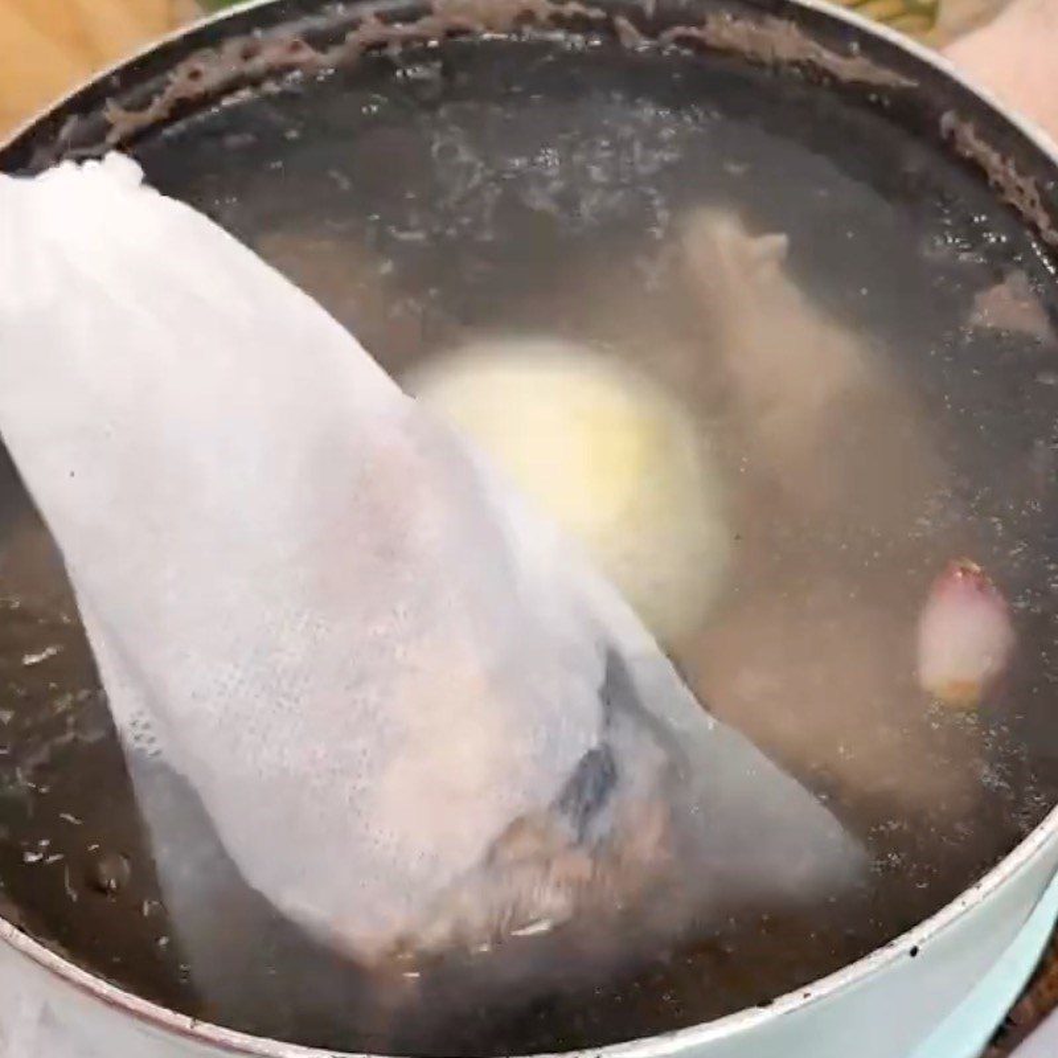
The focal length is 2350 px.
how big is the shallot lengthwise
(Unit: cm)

3.1

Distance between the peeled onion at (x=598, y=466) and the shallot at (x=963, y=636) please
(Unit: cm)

8.9

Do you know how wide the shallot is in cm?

2.1

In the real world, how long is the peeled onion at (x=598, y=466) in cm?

7.8

